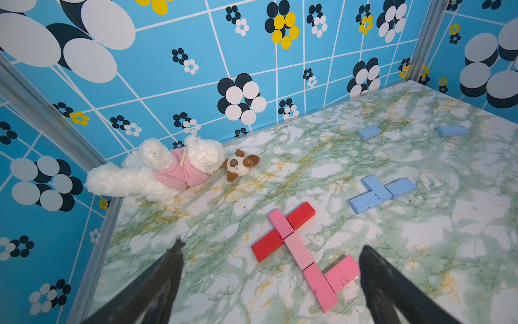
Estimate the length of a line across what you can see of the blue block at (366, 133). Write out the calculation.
Actual size ≈ 6.8 cm
Edges: (358, 136), (379, 129)
Apparent size = √((379 − 358)² + (136 − 129)²) = 22 px
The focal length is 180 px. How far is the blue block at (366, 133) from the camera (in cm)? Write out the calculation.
Distance = focal length × actual size / apparent size = 180 × 6.8 / 22 = 55.6 cm
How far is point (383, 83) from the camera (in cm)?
79.2
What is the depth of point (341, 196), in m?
0.431
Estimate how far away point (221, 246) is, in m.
0.387
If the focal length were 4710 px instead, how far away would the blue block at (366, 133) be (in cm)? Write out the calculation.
Distance = focal length × actual size / apparent size = 4710 × 6.8 / 22 = 1455.8 cm
